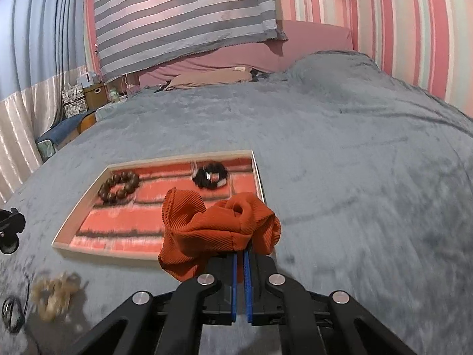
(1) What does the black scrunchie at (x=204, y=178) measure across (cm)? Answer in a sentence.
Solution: The black scrunchie at (x=204, y=178) is roughly 6.3 centimetres across.
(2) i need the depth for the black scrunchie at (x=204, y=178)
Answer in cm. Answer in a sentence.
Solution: The distance from the camera to the black scrunchie at (x=204, y=178) is 37.4 centimetres.
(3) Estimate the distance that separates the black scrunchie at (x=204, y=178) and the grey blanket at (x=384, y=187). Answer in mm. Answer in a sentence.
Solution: The distance of the black scrunchie at (x=204, y=178) from the grey blanket at (x=384, y=187) is about 331 millimetres.
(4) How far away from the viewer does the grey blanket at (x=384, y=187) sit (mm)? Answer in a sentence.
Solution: From the lens, the grey blanket at (x=384, y=187) is about 301 millimetres away.
